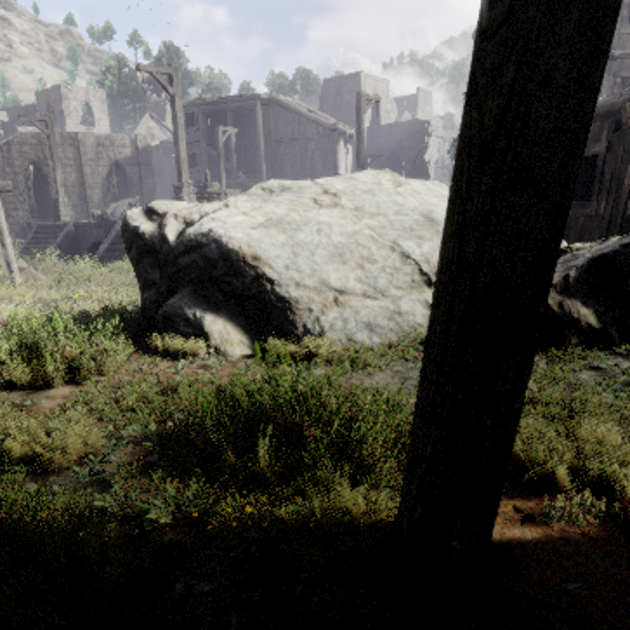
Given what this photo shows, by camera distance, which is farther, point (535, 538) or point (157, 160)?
point (157, 160)

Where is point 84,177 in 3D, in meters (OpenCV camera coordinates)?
(-17.74, -10.25, 42.48)

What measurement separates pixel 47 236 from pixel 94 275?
35.2 feet

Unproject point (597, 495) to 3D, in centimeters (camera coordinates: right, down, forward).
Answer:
(168, 110, 342)

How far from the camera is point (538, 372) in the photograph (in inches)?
223

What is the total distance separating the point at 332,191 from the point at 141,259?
3.22 metres

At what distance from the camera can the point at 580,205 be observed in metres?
13.3

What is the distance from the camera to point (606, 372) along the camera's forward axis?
5.94m

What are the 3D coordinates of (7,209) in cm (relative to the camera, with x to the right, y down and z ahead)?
(-2186, -741, 3858)

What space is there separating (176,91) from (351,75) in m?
39.5

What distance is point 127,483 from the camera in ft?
11.0

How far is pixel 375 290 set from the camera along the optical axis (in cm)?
758

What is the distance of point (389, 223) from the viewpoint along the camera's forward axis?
875 centimetres

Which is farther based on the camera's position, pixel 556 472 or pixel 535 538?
pixel 556 472

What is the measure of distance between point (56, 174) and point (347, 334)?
2373 cm

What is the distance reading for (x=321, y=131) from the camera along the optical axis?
43241mm

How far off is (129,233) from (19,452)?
5.15 meters

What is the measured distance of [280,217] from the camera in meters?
8.02

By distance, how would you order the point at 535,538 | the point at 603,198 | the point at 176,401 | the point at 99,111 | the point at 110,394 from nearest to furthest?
the point at 535,538 < the point at 176,401 < the point at 110,394 < the point at 603,198 < the point at 99,111

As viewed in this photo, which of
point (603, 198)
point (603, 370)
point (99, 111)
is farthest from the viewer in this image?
point (99, 111)

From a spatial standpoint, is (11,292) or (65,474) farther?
(11,292)

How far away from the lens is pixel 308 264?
750cm

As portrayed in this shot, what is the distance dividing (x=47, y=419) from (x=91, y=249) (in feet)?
67.6
